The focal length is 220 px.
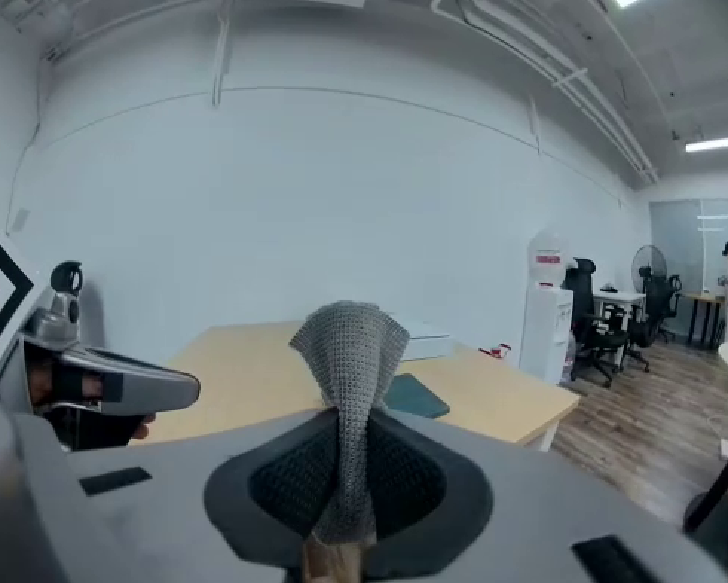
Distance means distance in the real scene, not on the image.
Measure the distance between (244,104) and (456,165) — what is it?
4.896 ft

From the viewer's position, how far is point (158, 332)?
1.031 metres

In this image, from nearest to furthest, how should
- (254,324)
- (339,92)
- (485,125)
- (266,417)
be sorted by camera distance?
(266,417), (254,324), (339,92), (485,125)

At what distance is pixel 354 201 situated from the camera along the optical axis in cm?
129.1

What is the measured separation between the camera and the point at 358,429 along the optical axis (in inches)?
3.53

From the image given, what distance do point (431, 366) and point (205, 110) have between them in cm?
181.7

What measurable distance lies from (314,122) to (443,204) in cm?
99.4

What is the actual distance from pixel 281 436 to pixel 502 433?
0.413m

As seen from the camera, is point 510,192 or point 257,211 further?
point 510,192

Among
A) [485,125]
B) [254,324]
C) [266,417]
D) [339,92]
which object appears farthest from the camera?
[485,125]

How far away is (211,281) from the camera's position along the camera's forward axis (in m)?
1.110

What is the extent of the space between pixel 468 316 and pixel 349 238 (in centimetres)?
102.9

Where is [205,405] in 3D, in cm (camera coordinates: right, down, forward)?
(-34.0, 24.5, 39.0)

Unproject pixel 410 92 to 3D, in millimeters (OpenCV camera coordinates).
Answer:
(360, -1471, 1354)

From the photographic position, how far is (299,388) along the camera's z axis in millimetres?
492

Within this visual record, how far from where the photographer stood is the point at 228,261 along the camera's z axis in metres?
1.127

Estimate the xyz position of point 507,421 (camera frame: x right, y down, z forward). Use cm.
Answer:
(26.8, 23.8, 34.3)

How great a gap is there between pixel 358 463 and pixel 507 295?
6.559 feet

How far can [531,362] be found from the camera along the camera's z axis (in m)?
1.737

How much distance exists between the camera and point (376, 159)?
4.315 ft

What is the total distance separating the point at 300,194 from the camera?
1.206m

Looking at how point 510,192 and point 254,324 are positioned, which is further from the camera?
point 510,192

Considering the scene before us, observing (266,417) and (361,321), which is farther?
(266,417)
